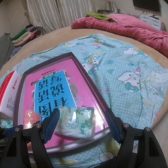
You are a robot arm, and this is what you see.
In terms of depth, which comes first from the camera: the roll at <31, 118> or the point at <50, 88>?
The roll at <31, 118>
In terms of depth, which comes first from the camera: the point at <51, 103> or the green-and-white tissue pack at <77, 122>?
The green-and-white tissue pack at <77, 122>
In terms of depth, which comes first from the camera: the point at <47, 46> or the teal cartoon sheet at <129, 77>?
The teal cartoon sheet at <129, 77>
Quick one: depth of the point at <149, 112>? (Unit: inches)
5.1 in
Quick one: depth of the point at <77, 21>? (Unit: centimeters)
80.0 cm
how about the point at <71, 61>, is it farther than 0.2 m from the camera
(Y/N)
Y
